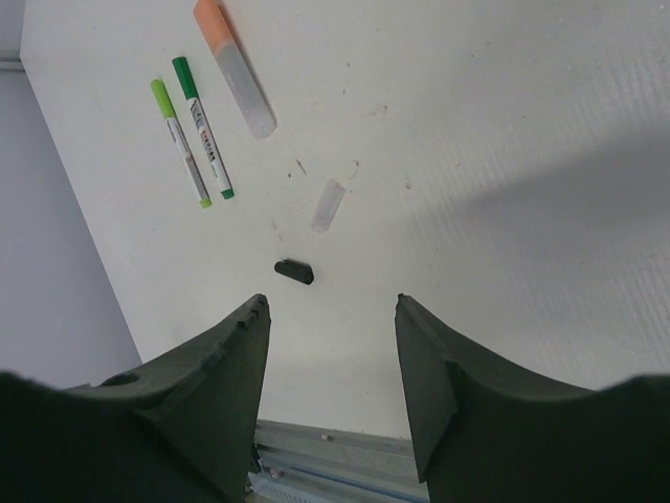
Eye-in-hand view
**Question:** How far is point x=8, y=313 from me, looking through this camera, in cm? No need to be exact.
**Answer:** about 72 centimeters

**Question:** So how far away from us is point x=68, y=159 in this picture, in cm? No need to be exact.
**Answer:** about 73 centimeters

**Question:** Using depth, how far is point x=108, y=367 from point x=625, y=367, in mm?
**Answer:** about 859 millimeters

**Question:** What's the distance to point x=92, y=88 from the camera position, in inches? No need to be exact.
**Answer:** about 22 inches

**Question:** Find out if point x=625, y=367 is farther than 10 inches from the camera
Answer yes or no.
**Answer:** no

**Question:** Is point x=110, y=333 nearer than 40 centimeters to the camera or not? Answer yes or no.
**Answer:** no

